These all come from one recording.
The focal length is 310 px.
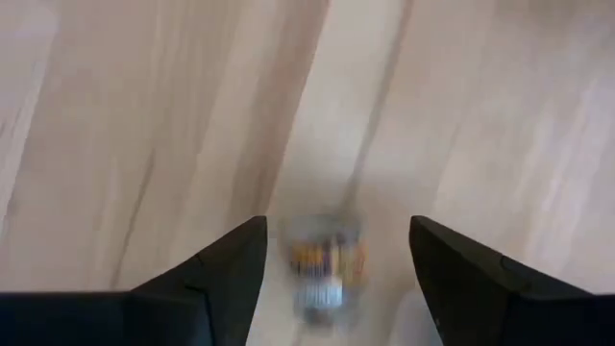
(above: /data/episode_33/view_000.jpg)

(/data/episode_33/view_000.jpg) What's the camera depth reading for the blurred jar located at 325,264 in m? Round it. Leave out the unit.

0.19

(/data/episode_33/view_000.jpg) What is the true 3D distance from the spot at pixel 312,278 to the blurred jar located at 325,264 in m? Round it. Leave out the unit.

0.01

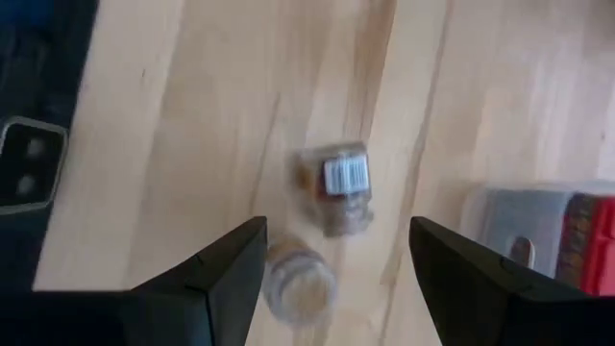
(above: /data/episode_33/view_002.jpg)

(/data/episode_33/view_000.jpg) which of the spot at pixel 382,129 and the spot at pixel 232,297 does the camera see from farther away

spot at pixel 382,129

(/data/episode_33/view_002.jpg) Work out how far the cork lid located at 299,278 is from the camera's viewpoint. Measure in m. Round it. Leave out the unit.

0.16

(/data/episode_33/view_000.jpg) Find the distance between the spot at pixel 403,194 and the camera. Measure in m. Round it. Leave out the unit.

0.18

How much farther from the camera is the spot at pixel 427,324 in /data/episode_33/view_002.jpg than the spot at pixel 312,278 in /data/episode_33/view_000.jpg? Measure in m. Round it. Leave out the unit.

0.06

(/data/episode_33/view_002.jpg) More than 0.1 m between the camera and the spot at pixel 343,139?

Yep

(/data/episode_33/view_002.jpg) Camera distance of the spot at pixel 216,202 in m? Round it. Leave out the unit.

0.20

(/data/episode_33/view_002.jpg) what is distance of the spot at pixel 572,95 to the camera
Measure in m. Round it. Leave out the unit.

0.28

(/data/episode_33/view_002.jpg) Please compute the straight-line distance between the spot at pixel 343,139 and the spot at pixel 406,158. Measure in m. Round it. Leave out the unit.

0.05

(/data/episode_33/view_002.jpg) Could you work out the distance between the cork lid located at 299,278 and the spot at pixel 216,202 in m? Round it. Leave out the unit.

0.08

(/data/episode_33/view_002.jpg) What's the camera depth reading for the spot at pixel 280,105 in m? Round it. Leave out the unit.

0.21

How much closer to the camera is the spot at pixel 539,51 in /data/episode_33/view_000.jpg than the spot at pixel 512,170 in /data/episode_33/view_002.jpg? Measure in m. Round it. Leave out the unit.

0.08

